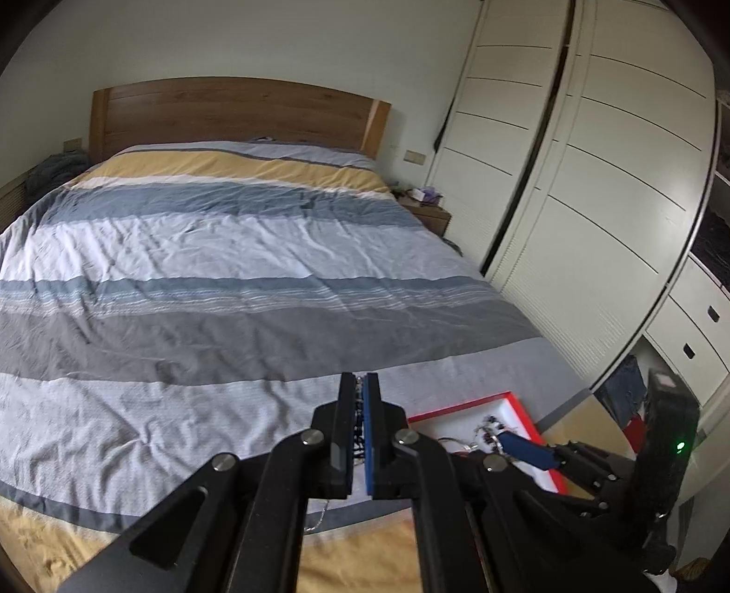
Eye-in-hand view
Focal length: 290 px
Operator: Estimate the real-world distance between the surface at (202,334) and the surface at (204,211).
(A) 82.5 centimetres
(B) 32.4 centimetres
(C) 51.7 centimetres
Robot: C
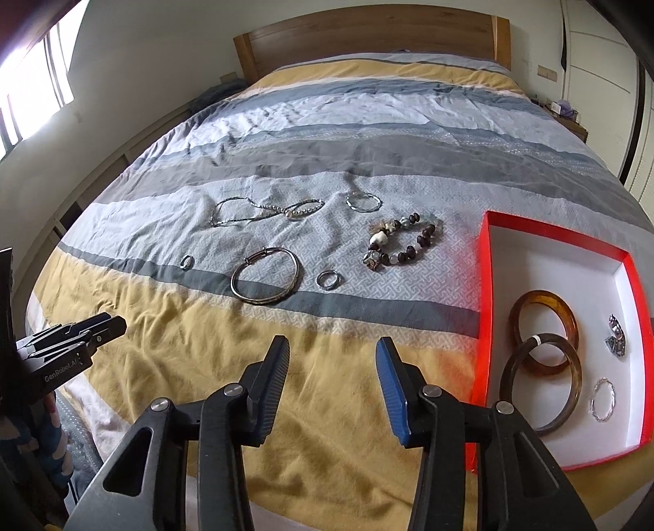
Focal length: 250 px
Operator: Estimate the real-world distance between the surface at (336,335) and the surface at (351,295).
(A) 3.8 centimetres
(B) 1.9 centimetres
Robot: A
